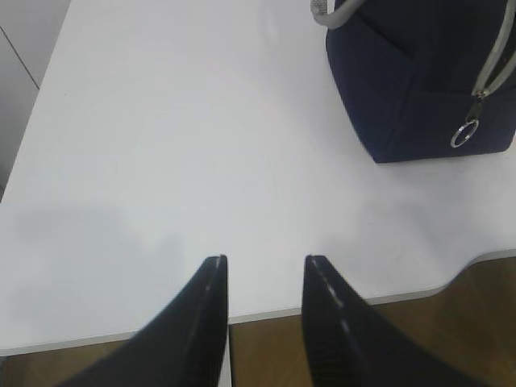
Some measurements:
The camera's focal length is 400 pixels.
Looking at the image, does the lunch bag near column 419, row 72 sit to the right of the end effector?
yes
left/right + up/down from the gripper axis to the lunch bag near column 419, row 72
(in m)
0.127 right; 0.038 up
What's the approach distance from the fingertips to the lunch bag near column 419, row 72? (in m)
0.233
